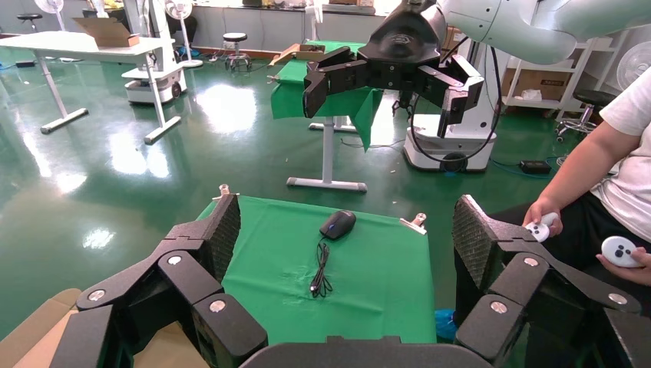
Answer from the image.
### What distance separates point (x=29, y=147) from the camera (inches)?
106.9 in

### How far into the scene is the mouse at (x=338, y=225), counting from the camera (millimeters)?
845 mm

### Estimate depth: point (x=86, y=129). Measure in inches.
120.5 in

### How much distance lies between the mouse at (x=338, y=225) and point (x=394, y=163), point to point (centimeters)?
193.6 cm

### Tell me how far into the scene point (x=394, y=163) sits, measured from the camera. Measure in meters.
2.687 m

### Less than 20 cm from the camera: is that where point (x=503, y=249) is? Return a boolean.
true

